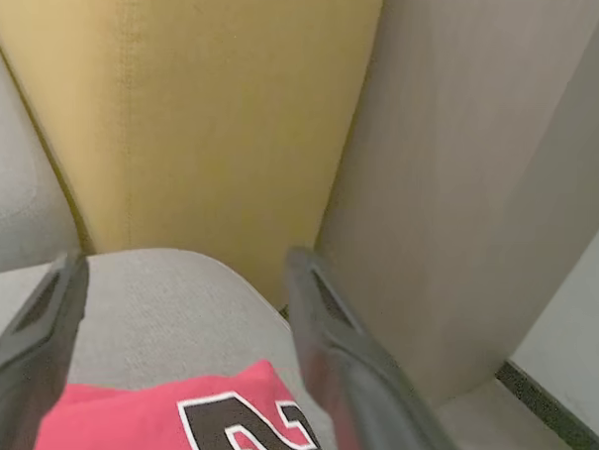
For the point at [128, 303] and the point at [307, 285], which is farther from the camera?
point at [128, 303]

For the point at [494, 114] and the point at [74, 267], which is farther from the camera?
point at [494, 114]

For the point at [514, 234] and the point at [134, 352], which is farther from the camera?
point at [514, 234]

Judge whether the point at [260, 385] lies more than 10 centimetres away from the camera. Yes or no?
Yes

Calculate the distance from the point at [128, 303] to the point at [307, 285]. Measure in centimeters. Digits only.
29.1

